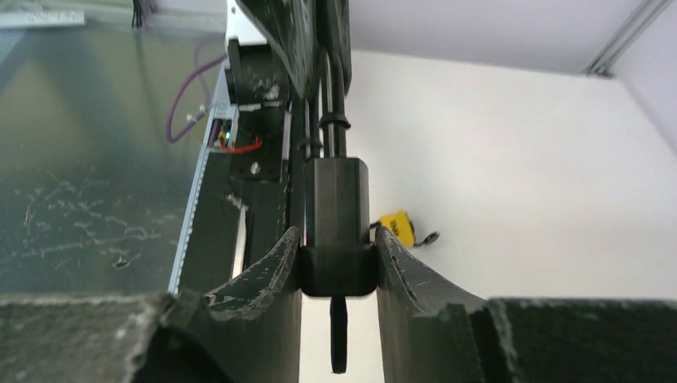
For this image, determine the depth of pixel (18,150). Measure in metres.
Roughly 0.461 m.
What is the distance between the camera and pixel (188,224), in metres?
It's 0.434 m away.
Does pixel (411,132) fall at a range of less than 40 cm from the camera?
No.
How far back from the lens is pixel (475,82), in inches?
27.1 in from the camera.
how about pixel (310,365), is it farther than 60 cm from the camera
No.
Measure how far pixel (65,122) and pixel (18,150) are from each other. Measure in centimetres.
My estimate is 6.7 cm.
